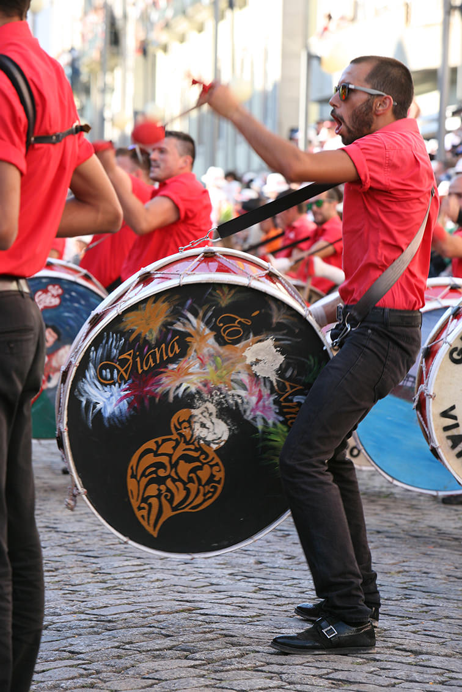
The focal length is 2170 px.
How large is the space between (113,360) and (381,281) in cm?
102

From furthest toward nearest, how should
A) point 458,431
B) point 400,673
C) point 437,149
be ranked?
point 437,149
point 458,431
point 400,673

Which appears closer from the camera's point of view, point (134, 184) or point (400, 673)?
point (400, 673)

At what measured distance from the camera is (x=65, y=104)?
17.8 feet

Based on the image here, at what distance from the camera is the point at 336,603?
7.29 m

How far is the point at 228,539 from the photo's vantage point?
25.6ft

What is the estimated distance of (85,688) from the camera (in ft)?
21.2

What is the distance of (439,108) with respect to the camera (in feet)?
80.2

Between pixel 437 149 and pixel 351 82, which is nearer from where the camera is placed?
pixel 351 82

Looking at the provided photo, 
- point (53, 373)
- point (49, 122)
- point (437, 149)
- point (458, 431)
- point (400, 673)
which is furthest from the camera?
point (437, 149)

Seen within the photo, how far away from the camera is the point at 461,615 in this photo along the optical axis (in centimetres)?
828

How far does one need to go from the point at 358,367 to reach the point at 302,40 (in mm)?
55473

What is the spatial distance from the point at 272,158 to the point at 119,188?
10.0 feet

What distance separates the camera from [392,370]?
741 centimetres

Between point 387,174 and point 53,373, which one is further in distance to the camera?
point 53,373

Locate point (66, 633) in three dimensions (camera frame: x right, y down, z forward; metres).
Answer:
(-0.57, 1.00, 7.55)

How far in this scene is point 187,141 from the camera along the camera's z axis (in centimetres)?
1248

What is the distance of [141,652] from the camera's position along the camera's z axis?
7.14m

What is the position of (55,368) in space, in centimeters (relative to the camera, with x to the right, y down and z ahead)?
(-111, 14, 1371)

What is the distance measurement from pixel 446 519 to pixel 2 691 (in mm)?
7094

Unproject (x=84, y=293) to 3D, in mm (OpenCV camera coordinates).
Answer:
(-896, -322, 13250)

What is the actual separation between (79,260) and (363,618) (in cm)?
824

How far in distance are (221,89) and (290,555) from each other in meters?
3.97
